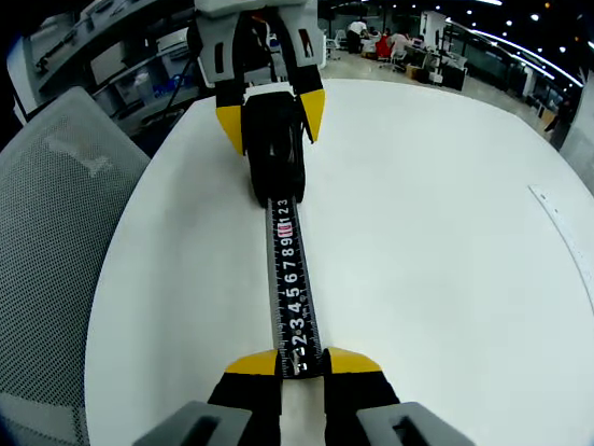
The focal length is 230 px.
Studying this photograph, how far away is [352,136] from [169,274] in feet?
0.860

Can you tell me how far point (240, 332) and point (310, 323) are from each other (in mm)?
47

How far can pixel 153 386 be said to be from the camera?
0.102 metres

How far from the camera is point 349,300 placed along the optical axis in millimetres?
139

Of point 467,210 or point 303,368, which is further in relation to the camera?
point 467,210

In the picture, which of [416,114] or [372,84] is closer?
[416,114]

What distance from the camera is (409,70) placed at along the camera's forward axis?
3010 millimetres

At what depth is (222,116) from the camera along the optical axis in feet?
0.542

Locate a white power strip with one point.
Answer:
(573, 260)

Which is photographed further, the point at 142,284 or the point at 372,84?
the point at 372,84

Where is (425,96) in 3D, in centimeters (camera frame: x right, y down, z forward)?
(31.1, -32.3, 43.3)

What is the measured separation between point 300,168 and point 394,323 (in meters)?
0.133

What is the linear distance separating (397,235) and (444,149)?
0.196 m

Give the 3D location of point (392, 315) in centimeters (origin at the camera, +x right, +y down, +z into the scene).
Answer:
(6.2, 5.9, 12.9)

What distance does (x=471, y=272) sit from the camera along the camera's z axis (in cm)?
14.1

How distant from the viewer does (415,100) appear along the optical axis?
1.308ft

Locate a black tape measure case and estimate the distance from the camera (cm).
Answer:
[276,139], 16.2 cm

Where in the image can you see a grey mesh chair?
[32,258]

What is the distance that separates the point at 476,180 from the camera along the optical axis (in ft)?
0.713

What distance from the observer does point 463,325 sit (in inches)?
4.54
